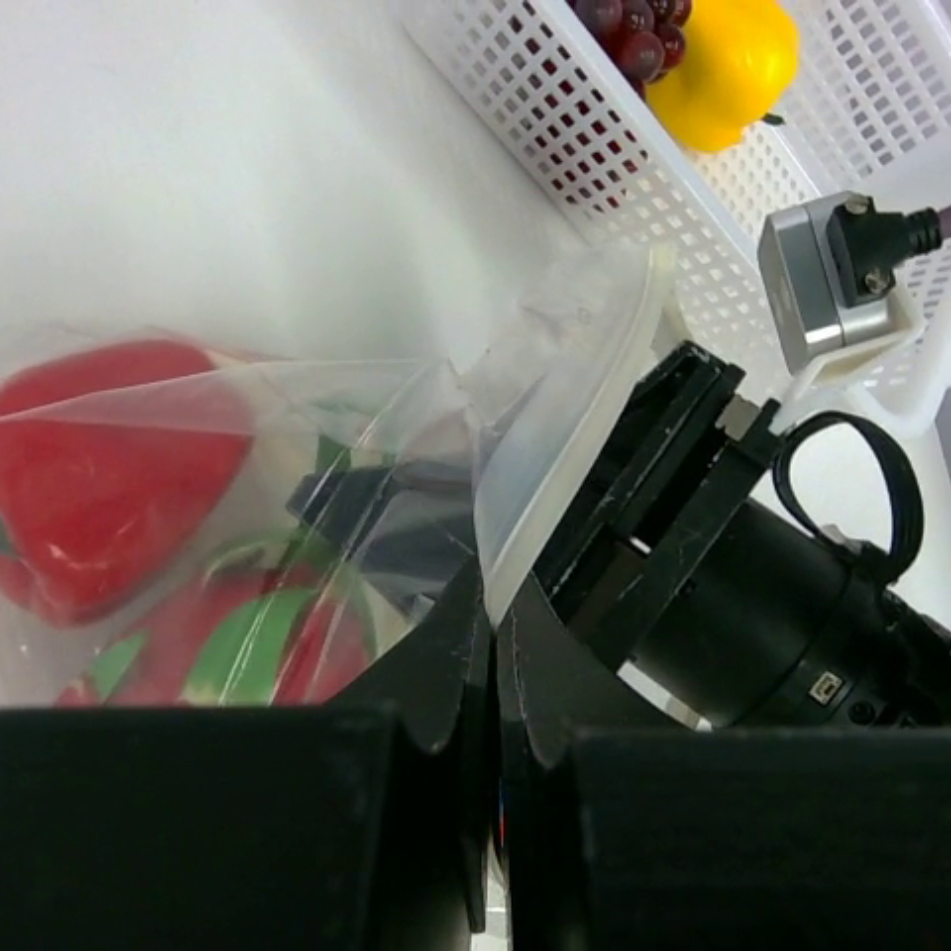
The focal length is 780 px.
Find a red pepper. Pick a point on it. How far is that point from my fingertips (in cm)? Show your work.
Where the fingertips would meet: pixel (494, 576), depth ≈ 14.9 cm
Red pepper: pixel (76, 506), depth ≈ 26.1 cm
Ahead = object depth − fingertip depth = 26.1 − 14.9 = 11.2 cm
Right of the fingertips ≈ -14.1 cm
Down from the fingertips ≈ -0.9 cm
Distance = √(ahead² + right² + down²) = √(11.2² + (-14.1)² + (-0.9)²) = 18.0 cm
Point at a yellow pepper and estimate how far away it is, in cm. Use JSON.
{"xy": [738, 70], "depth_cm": 40.0}
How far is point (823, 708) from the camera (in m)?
0.18
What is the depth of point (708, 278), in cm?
35.7
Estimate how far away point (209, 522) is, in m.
0.29
